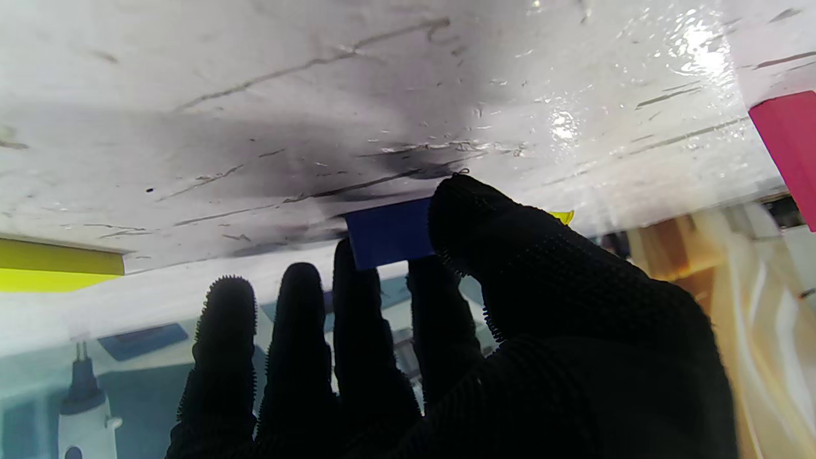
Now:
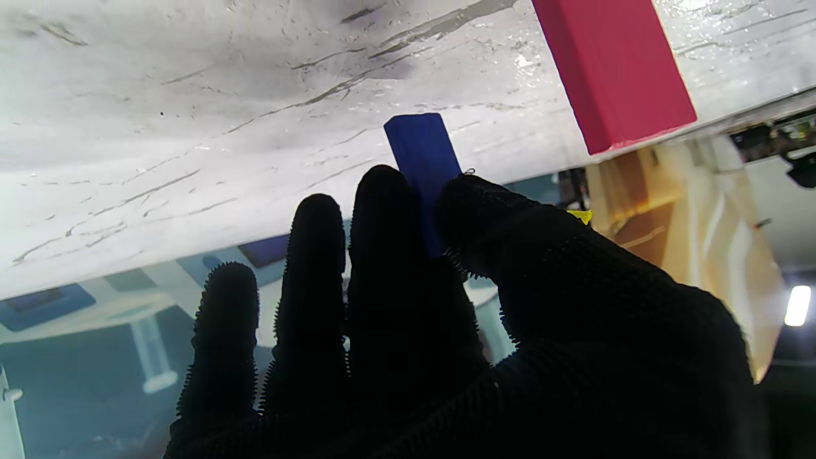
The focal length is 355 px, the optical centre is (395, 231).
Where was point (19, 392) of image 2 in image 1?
[119, 421]
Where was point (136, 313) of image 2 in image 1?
hidden
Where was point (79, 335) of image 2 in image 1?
[174, 368]
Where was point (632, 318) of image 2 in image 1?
on the gripper
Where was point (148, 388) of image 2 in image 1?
hidden
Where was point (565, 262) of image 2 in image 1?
on the gripper
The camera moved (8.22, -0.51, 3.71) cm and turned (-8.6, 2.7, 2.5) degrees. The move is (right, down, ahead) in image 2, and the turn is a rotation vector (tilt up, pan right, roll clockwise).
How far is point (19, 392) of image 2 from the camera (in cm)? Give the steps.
In image 1: (119, 421)
Lens distortion: too large to triangulate
Depth ≈ 37.7 cm
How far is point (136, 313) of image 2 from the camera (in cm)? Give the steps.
In image 1: hidden, so can't triangulate
Depth ≈ 45.1 cm
